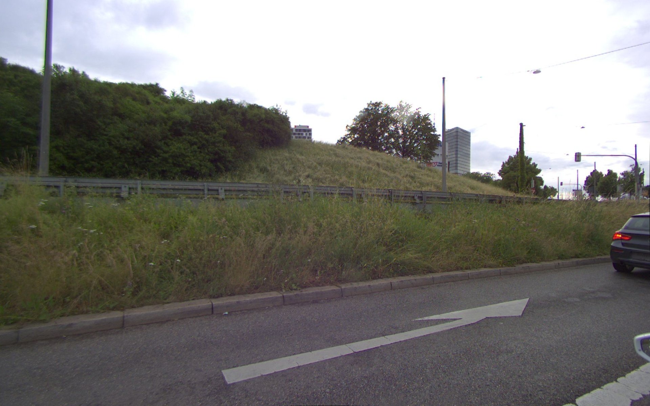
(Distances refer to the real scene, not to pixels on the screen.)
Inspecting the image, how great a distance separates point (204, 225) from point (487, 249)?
635 centimetres

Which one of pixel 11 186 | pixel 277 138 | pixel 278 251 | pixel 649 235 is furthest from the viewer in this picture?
pixel 277 138

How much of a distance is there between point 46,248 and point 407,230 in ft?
21.1

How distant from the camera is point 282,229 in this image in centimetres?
596

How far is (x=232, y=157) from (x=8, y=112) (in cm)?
1259

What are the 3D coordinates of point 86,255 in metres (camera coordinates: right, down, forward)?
(-3.25, 0.66, 4.50)

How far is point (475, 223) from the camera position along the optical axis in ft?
27.5

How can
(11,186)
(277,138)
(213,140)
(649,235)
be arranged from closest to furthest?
(11,186)
(649,235)
(213,140)
(277,138)

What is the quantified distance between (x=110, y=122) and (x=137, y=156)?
2443mm

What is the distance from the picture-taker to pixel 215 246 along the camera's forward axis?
5846 millimetres

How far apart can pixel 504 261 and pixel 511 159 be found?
2929 inches

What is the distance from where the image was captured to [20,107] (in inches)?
671

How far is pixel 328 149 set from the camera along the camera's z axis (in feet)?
121

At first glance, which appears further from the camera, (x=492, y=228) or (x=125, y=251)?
(x=492, y=228)

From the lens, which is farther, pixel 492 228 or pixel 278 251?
pixel 492 228

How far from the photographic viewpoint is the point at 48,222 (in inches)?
198

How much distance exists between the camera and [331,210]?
7.75 meters

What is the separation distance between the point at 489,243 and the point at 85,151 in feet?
70.5

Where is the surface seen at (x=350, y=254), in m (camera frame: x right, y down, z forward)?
(0.44, 0.93, 6.55)

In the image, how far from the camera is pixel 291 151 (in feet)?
103

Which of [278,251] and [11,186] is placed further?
[11,186]

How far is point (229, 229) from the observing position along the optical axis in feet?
20.3

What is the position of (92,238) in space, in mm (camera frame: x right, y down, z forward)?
(-3718, 498, 5279)
